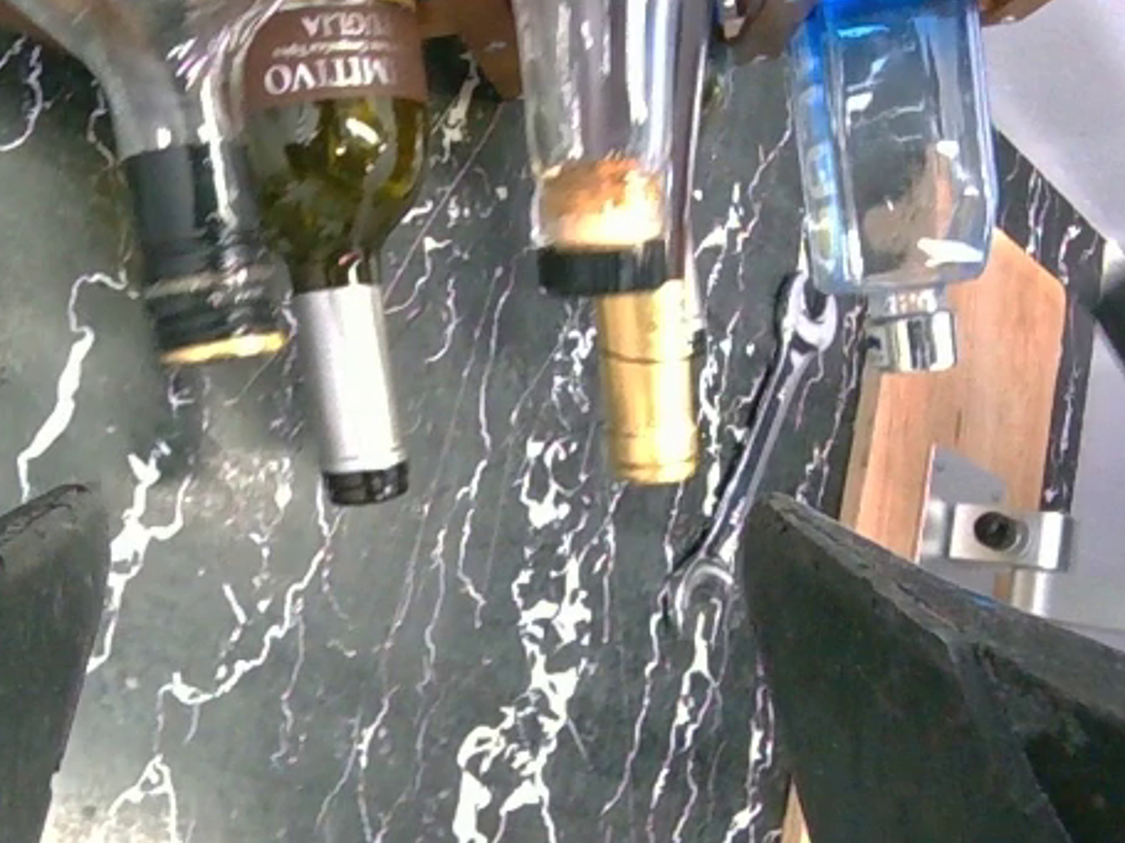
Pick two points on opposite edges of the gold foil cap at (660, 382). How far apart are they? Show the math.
Real size ≈ 2.8 cm
Edge pixels: (604, 388), (693, 380)
Size in pixels = sqrt((693 - 604)^2 + (388 - 380)^2) = 89 px
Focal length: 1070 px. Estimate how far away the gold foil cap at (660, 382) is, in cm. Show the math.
Depth = focal length * real size / size in pixels = 1070 * 2.8 / 89 = 33.7 cm
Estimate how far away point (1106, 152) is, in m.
0.782
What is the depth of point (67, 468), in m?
0.369
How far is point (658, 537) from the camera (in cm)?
54.4
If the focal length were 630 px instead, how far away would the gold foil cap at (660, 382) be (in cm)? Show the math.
Depth = focal length * real size / size in pixels = 630 * 2.8 / 89 = 19.8 cm
